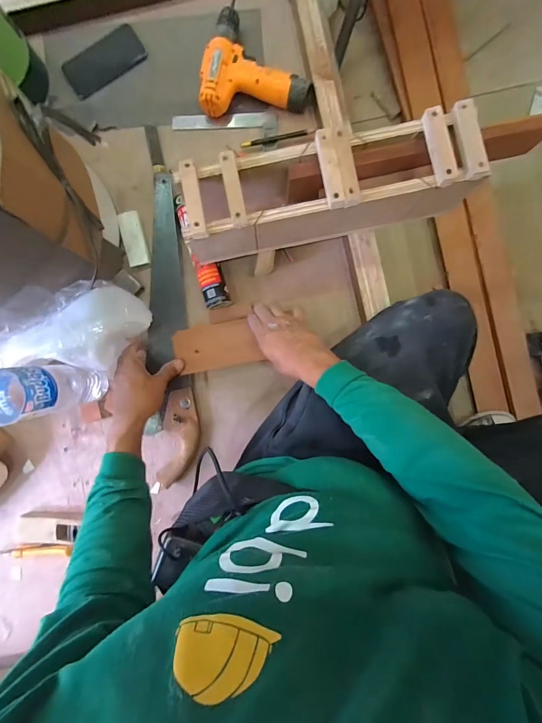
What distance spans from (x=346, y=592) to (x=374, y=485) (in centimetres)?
16.1

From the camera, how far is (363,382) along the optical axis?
0.409 metres

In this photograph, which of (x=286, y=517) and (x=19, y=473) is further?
(x=19, y=473)

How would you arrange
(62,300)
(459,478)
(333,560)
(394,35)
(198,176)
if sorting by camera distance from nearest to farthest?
1. (333,560)
2. (459,478)
3. (198,176)
4. (62,300)
5. (394,35)

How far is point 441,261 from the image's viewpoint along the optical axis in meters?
0.920

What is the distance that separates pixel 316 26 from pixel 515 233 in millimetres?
736

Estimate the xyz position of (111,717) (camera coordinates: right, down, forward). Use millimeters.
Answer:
(-81, 181, 164)

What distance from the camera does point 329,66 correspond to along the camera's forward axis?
565 millimetres

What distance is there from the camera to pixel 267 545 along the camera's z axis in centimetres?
28.4

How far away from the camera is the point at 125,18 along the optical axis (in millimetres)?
614

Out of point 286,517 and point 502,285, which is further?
point 502,285

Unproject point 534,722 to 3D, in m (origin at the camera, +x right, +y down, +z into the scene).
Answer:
(0.137, 0.187, 0.167)

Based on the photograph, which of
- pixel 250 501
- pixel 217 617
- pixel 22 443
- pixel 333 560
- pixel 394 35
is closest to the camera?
pixel 217 617

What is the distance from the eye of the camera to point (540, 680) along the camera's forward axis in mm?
190

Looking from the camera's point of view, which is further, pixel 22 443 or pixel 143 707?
pixel 22 443

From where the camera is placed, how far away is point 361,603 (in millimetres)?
235

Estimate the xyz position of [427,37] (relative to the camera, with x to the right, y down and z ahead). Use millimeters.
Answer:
(407, -845, 842)

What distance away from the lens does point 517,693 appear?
178mm

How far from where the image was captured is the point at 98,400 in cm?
60.9

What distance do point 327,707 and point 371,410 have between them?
274 mm

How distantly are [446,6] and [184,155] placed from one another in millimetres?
815

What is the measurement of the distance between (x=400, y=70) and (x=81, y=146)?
0.864 m

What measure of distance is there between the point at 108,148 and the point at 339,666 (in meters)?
0.797
